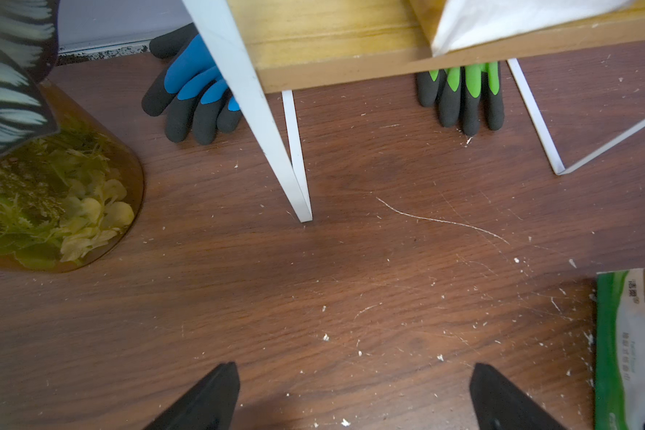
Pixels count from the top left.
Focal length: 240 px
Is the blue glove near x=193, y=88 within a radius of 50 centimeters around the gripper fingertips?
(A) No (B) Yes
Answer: (B) Yes
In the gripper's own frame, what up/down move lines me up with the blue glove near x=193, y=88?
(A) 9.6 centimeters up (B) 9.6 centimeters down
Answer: (A) 9.6 centimeters up
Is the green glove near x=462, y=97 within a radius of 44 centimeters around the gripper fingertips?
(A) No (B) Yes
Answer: (B) Yes
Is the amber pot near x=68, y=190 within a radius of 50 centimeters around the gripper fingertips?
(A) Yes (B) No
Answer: (A) Yes
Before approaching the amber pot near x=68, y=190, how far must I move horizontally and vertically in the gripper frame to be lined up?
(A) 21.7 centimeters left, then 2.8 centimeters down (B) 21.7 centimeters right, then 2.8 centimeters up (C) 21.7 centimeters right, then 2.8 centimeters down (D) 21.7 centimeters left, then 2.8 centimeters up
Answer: (D) 21.7 centimeters left, then 2.8 centimeters up
